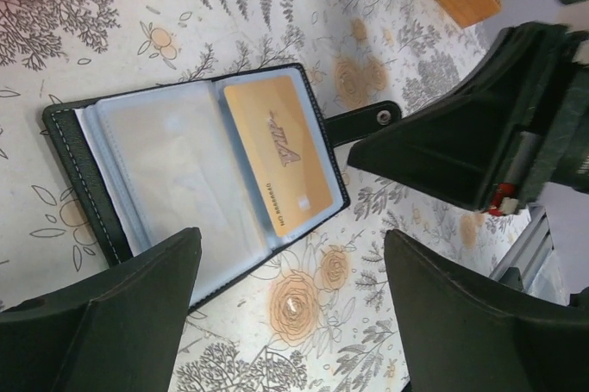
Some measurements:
Operator: Estimate the left/right move needed to align the gripper with the orange-gold credit card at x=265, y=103.
Robot: left by 0.7 inches
Operator: Given the gripper's current pointing direction, how far ahead of the fingertips is the orange-gold credit card?
Robot: about 3.5 inches
